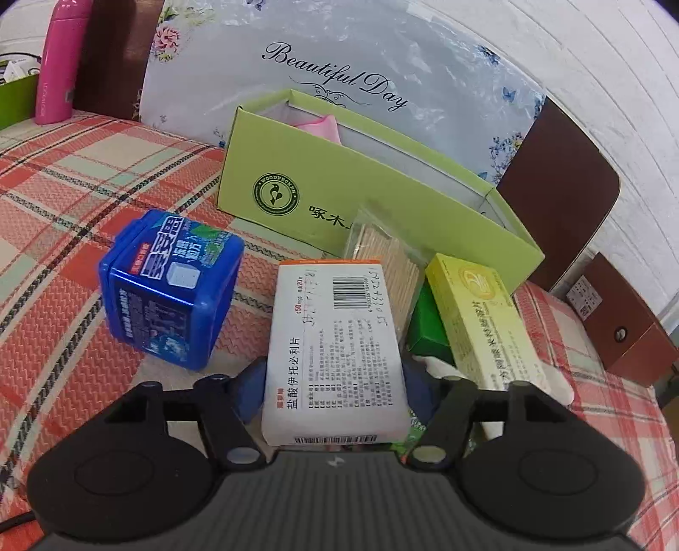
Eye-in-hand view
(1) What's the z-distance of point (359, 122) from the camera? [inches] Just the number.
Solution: 12.6
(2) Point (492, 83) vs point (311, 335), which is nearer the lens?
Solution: point (311, 335)
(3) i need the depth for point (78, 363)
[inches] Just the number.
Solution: 4.5
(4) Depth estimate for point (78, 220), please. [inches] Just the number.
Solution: 6.7
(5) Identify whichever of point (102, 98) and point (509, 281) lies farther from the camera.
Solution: point (102, 98)
